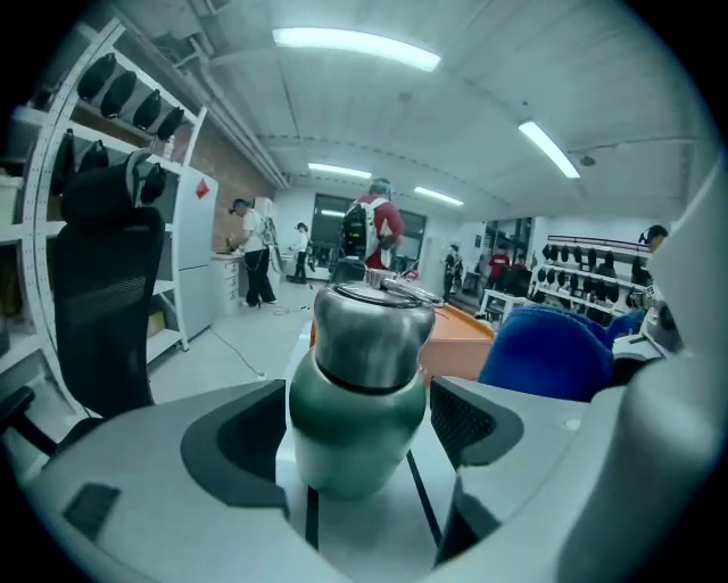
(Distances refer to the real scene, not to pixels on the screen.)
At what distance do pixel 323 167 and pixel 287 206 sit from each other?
1904mm

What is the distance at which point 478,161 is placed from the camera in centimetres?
220.3

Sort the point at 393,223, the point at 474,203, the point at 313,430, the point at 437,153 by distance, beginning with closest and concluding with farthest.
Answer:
the point at 313,430 → the point at 393,223 → the point at 437,153 → the point at 474,203

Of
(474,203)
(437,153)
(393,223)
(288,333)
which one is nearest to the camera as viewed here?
(393,223)

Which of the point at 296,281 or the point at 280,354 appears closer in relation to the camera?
the point at 280,354

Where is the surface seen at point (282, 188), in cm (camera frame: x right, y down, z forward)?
(-223.0, -293.4, 410.3)

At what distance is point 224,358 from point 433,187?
4.788 metres

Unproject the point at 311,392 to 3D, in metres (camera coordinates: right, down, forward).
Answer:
(-0.026, 0.049, 0.077)

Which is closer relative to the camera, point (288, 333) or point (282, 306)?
point (288, 333)

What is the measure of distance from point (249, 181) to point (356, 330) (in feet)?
13.807

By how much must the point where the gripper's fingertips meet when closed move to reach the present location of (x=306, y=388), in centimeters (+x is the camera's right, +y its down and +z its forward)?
(-3.7, -0.5, -3.1)

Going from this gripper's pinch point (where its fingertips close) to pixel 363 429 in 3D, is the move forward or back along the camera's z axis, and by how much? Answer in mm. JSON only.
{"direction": "back", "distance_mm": 39}

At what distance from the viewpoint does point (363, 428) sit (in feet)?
0.233

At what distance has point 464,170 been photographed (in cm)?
262.1

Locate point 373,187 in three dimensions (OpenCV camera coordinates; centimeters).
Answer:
(9.7, -96.0, 140.4)

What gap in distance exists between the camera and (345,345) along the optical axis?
70mm

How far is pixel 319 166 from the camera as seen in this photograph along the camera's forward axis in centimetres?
292.3

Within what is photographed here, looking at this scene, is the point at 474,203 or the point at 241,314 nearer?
the point at 241,314

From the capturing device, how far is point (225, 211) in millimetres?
2264

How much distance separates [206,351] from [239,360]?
1.185ft

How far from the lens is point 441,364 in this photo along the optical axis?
0.660ft

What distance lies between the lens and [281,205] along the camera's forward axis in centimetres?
426.2

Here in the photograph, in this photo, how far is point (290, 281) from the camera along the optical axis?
4310mm

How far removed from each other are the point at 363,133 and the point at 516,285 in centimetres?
363.6

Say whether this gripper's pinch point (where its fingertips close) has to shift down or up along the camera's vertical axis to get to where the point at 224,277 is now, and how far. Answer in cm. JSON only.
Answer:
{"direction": "up", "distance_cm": 25.7}

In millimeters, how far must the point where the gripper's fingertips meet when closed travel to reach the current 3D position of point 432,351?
115

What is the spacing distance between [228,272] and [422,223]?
16.359ft
